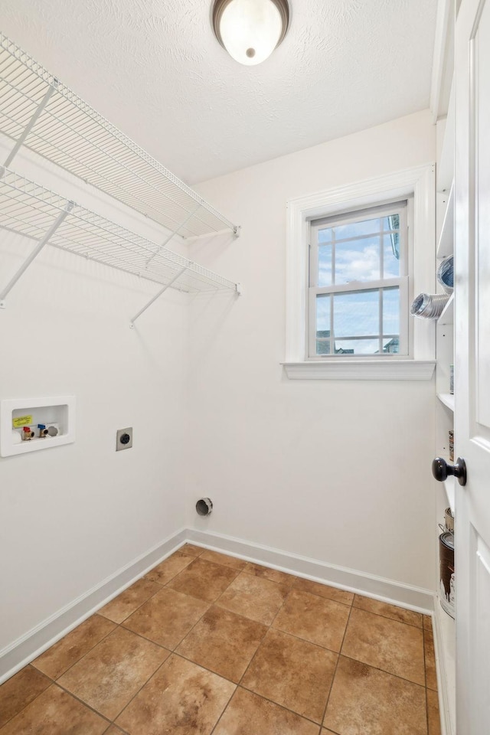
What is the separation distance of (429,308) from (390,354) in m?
0.42

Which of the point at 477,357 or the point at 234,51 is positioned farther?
the point at 234,51

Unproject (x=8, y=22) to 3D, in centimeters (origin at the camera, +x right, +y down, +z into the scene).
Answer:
(-86, -125, 120)

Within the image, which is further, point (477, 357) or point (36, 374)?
point (36, 374)

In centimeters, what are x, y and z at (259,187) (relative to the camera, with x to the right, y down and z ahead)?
(9, -113, 208)

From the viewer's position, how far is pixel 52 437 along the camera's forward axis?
1478 millimetres

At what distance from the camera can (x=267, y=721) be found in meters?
1.12

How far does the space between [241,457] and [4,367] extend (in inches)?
53.8

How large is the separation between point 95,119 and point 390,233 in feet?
4.99

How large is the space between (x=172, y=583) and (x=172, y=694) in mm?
647

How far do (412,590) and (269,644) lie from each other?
0.76 metres

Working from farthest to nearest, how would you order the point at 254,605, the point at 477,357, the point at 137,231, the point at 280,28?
the point at 137,231, the point at 254,605, the point at 280,28, the point at 477,357

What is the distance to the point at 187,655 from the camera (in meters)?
1.37

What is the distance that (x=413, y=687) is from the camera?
1.24 metres

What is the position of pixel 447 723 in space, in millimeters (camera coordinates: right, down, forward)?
(635, 1114, 1038)

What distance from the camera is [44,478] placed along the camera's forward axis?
1.45m

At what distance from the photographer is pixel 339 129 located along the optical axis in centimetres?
179

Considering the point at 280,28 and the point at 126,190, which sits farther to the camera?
the point at 126,190

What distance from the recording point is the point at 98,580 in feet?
5.52

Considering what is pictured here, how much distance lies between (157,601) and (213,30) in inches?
98.8

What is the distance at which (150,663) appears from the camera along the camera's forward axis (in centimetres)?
133

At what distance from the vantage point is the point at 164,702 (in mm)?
1177

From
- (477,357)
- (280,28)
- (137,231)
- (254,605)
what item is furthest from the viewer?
(137,231)
